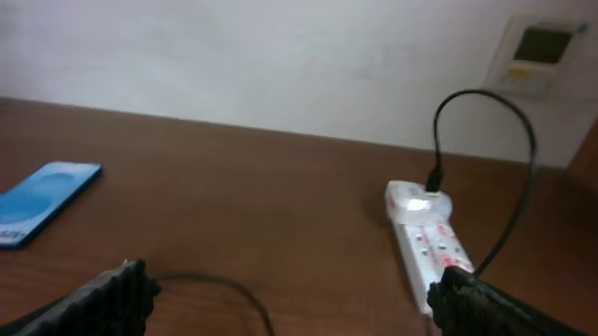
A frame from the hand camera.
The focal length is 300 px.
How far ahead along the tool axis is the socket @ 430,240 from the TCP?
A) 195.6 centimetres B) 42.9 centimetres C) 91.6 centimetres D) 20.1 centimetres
D)
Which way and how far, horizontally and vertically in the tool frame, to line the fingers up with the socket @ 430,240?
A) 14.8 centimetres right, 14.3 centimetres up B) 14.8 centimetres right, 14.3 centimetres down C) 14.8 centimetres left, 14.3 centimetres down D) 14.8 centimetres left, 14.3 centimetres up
B)
